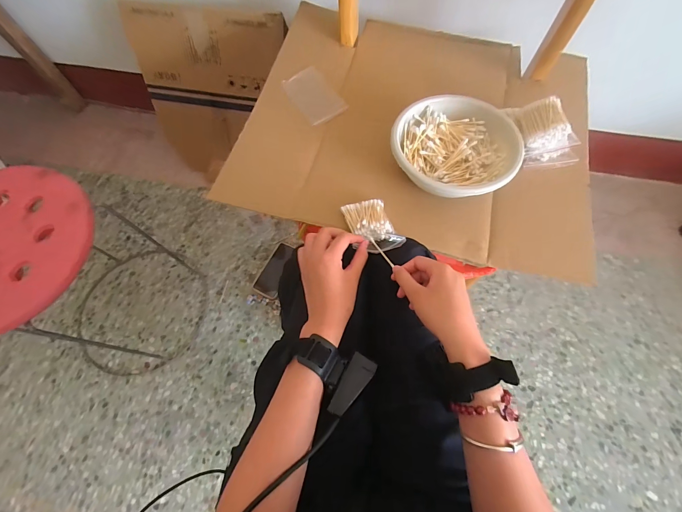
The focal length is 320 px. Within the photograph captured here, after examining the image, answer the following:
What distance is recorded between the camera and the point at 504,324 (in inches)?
34.13

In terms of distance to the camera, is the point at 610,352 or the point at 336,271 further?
the point at 610,352

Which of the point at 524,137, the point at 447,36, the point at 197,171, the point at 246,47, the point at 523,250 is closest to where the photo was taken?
the point at 523,250

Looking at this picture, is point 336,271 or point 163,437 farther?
point 163,437

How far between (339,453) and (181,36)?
964 mm

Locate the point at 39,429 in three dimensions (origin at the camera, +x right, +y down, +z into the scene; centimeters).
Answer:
(-74.8, 43.0, 78.7)

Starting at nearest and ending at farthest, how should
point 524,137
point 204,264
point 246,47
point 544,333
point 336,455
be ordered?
1. point 336,455
2. point 524,137
3. point 246,47
4. point 544,333
5. point 204,264

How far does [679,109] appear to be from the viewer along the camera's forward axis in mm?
1110

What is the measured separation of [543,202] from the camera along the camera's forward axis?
1.668ft

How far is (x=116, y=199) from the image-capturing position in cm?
106.7

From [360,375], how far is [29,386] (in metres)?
0.989

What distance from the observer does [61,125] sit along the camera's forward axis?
3.882 ft

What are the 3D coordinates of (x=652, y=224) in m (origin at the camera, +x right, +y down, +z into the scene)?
(0.942, -0.094, 0.959)

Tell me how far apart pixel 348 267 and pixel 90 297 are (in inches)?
36.26

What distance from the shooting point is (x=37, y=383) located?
83.6cm

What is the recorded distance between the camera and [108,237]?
1.021m

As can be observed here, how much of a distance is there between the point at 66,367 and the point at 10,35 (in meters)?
1.047

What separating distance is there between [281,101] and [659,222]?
1148mm

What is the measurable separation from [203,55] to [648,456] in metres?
1.462

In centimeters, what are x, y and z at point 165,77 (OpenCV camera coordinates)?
(-47.8, -48.5, 86.5)

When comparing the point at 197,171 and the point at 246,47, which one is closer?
the point at 246,47

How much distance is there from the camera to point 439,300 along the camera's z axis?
0.323 meters

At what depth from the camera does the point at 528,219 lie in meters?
0.502
